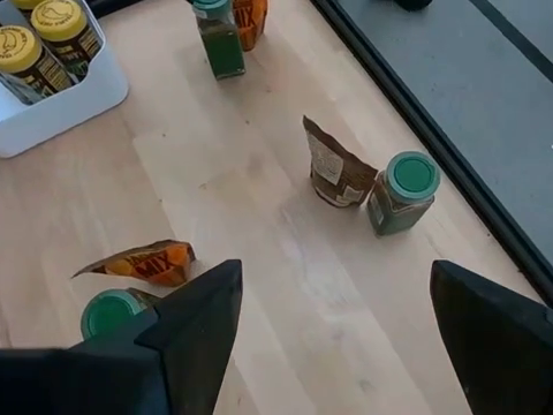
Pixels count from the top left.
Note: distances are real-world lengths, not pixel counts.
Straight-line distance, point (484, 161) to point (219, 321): 1.472m.
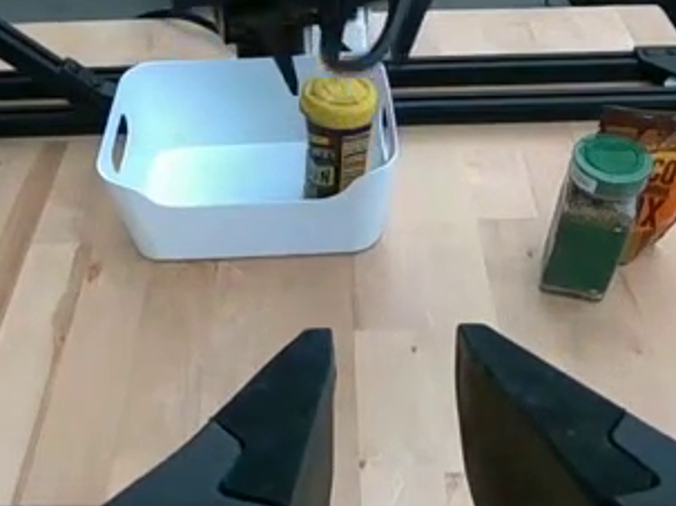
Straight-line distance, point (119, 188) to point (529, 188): 0.305m.
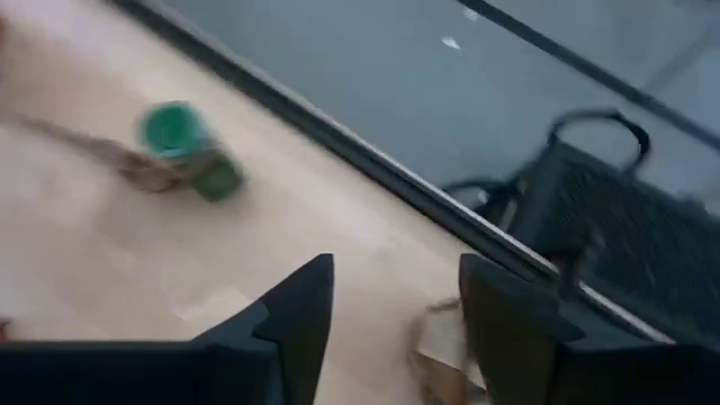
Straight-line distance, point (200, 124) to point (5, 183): 0.245m.
